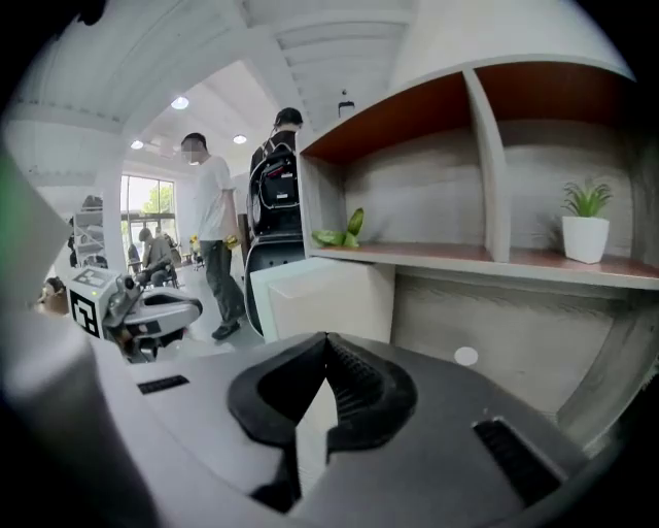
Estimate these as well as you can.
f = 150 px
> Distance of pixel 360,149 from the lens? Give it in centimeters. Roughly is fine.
28 cm
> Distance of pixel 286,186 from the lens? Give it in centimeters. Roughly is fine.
66 cm
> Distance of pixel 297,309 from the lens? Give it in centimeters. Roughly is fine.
15 cm
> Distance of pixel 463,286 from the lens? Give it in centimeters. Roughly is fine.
22 cm
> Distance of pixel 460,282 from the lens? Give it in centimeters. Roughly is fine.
22 cm
